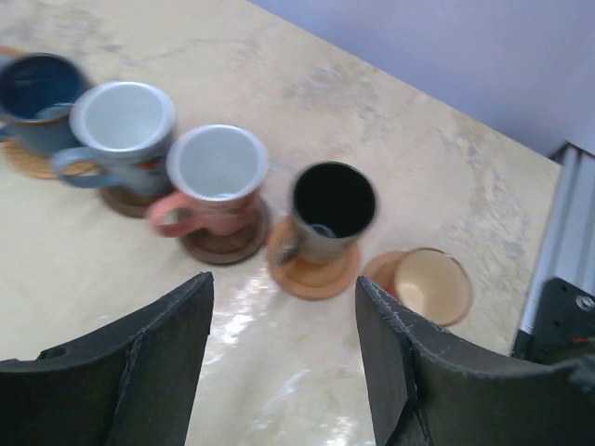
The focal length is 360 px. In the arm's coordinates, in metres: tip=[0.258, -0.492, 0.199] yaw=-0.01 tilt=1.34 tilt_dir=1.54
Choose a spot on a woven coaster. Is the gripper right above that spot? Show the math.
Woven coaster: pixel (32, 164)
Going straight down, the gripper lands at: (269, 356)
Error right in the image ~ -0.234 m
Error up in the image ~ 0.167 m
Image right, in the arm's axes = (cos(yaw), sin(yaw)) = (cos(-0.01), sin(-0.01)) = (1.000, -0.010)
Image up, in the arm's axes = (-sin(yaw), cos(yaw)) = (0.010, 1.000)
Move = error right * image right + error up * image up = -0.234 * (1.000, -0.010) + 0.167 * (0.010, 1.000) = (-0.232, 0.169) m
Target = tip + move = (0.258, -0.492) + (-0.232, 0.169) = (0.026, -0.323) m
Length of the move = sqrt((-0.232)**2 + 0.169**2) = 0.287 m
Lined up (within 0.02 m)? 0.287 >= 0.02, so no
